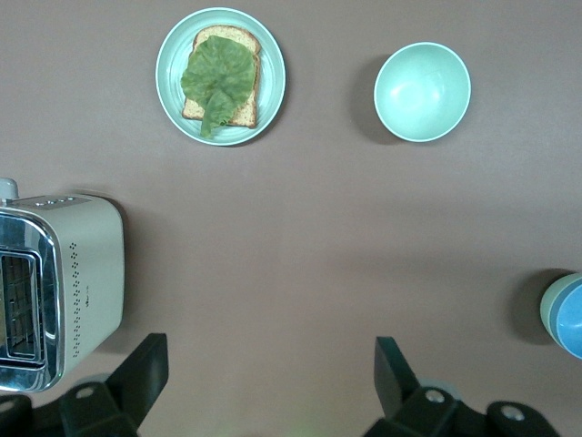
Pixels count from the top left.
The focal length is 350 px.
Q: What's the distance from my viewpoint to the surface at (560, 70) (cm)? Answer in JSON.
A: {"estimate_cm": 53.2}
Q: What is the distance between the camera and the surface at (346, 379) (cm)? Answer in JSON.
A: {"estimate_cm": 64.0}
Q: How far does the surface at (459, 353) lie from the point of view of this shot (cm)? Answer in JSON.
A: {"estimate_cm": 62.2}
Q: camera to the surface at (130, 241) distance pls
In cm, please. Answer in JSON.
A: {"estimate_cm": 61.2}
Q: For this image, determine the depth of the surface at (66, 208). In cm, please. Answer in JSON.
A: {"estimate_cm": 48.7}
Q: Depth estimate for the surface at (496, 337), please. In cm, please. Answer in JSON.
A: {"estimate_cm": 61.3}
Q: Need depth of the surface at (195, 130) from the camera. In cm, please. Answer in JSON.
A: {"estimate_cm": 55.6}
